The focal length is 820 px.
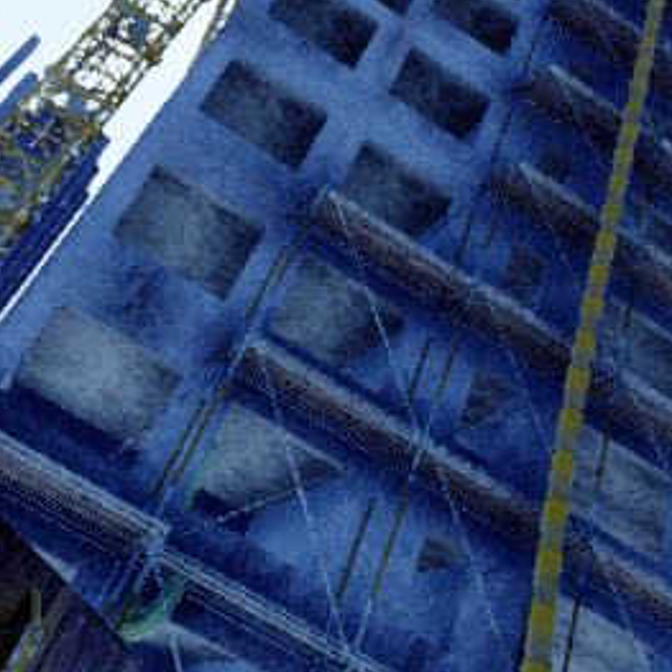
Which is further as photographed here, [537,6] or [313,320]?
[537,6]

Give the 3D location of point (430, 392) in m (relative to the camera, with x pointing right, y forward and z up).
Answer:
(2.15, 19.19, -1.13)

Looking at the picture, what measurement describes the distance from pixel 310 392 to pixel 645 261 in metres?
10.6

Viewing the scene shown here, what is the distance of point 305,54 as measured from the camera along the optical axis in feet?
68.7

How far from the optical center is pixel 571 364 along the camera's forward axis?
1830 centimetres

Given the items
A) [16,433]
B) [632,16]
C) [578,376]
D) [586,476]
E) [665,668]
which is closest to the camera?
[16,433]

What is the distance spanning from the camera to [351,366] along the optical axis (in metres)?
23.7

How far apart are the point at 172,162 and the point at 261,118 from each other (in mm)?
5049

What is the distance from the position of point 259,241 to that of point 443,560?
9.27 m

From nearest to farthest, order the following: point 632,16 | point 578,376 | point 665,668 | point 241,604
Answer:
point 241,604 < point 578,376 < point 665,668 < point 632,16

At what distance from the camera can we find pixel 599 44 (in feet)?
84.4

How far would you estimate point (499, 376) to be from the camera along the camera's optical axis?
793 inches

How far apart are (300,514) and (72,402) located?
7.02 m

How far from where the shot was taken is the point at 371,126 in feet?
69.2

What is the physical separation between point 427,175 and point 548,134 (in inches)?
195

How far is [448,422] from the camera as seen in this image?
19136 millimetres

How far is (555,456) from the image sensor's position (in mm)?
17027

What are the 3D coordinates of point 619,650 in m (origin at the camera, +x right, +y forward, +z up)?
(6.99, 22.04, -7.46)

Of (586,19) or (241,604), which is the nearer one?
(241,604)

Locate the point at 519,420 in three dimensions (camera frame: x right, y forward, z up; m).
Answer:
(4.33, 19.99, -1.81)

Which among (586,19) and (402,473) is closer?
(402,473)

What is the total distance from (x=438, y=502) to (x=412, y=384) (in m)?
2.48

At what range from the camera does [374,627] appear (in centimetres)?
1697
